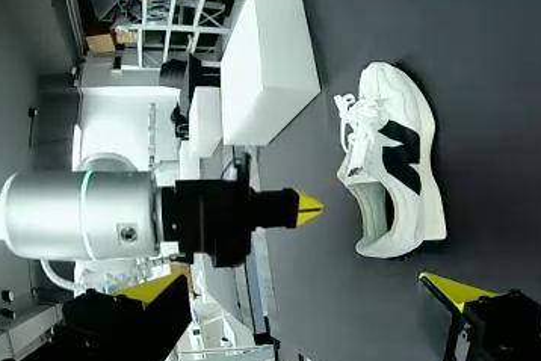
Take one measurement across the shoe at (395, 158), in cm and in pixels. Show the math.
True size ~ 12.1 cm
Edge pixels: (342, 164), (429, 155)
Size in the image = sqrt((429 - 342)**2 + (164 - 155)**2) = 87 px
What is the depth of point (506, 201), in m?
0.316
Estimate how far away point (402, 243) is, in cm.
38.1
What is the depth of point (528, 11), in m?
0.267
